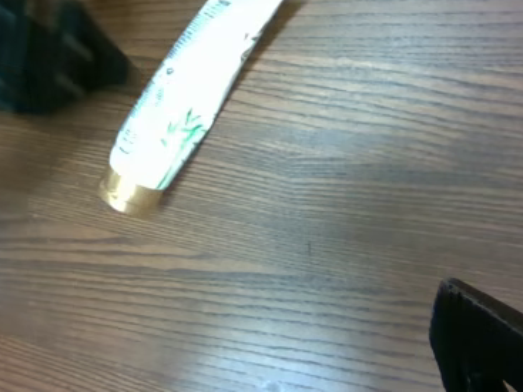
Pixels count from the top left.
Is the tube beyond where the jaws end up after a 0.1 meters advance along their pointing direction? (Y/N)
=> Y.
The tube, left or right of the fingertips, and how much, in m?
=> Left by 0.021 meters.
